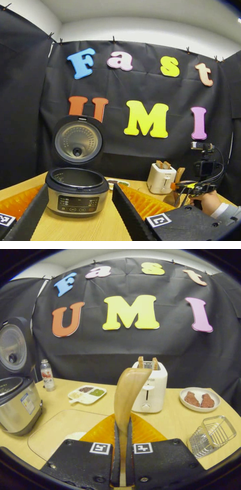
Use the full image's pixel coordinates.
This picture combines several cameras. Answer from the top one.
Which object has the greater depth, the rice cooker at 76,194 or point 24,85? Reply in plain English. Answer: I think point 24,85.
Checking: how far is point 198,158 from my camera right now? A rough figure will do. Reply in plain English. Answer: Roughly 96 cm.
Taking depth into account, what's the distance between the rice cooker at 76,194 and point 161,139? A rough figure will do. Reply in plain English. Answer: It comes to 79 cm.
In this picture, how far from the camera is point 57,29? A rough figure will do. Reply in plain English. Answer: The depth is 155 cm.
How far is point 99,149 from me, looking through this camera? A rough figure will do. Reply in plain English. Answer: I'd say 65 cm.
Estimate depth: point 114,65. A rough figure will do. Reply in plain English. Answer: 111 cm or so.
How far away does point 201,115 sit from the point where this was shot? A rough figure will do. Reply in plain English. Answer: 98 cm.
